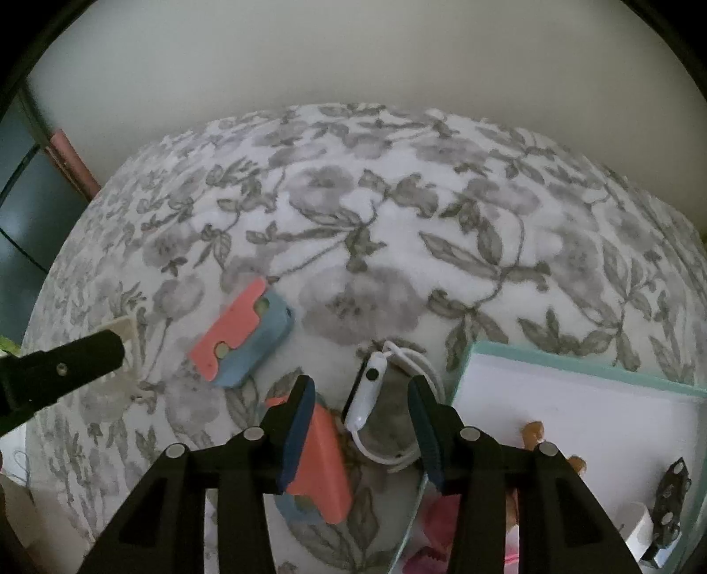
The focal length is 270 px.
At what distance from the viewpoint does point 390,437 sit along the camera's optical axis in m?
0.134

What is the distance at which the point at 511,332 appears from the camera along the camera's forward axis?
5.77 inches

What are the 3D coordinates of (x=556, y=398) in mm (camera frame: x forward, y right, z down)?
(122, 115, 51)

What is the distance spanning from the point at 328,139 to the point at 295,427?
0.951 ft

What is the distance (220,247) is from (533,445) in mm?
263

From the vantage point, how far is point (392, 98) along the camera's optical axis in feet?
0.997

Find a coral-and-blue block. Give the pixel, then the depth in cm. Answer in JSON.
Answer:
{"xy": [241, 334], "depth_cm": 15.1}

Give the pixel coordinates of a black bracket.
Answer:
(670,495)

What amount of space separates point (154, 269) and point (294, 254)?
163 millimetres

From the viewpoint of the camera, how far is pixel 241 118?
34.8 cm

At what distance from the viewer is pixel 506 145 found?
0.223m

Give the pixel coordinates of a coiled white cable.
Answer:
(369,387)

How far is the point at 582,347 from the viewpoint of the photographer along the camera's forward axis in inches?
5.25

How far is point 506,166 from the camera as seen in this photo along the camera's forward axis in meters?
0.207

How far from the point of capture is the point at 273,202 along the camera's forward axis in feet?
0.723

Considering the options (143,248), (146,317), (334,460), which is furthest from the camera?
(143,248)

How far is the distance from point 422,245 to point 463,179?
0.291ft

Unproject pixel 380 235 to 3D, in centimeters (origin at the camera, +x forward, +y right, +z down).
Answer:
(18.6, 1.5, -5.4)

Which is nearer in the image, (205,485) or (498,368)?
(205,485)

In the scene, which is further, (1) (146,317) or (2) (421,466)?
(1) (146,317)
